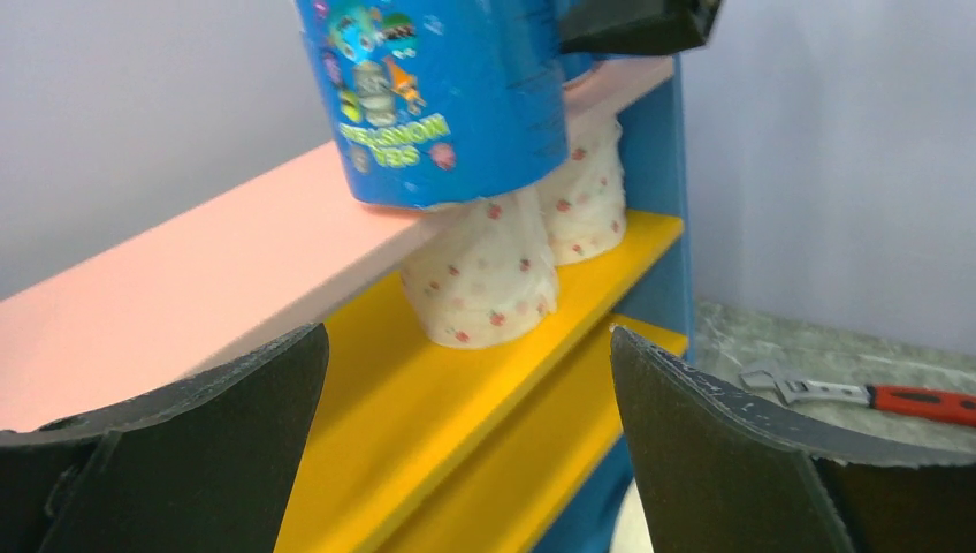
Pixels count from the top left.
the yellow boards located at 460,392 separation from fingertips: 7 in
